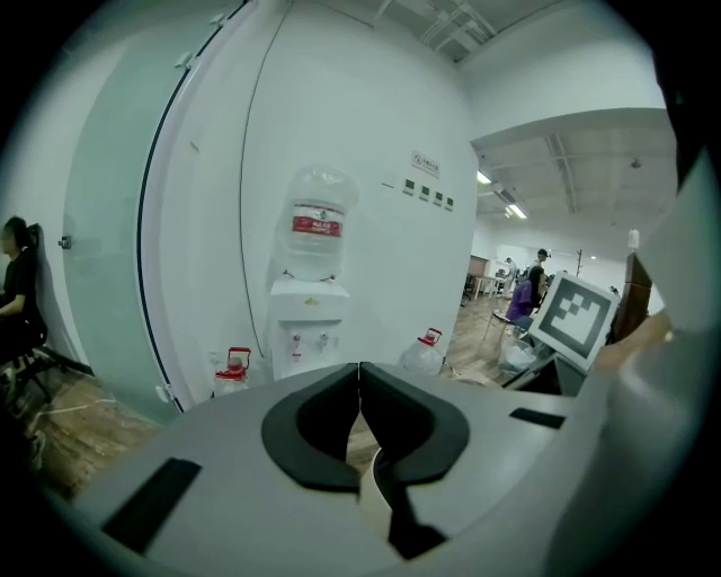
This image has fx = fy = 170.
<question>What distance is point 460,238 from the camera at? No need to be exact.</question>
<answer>48 inches</answer>
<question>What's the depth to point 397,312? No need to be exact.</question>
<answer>44 inches</answer>
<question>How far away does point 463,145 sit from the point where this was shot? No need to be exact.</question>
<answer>41 inches</answer>
